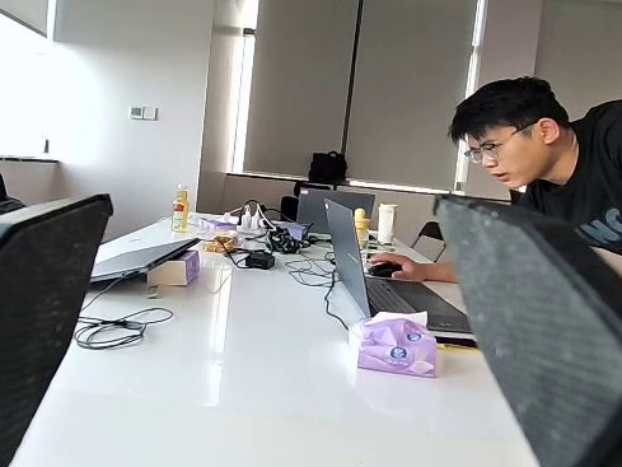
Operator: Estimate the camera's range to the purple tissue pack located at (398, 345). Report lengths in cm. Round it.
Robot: Measured from the camera, the purple tissue pack located at (398, 345) is 59 centimeters away.
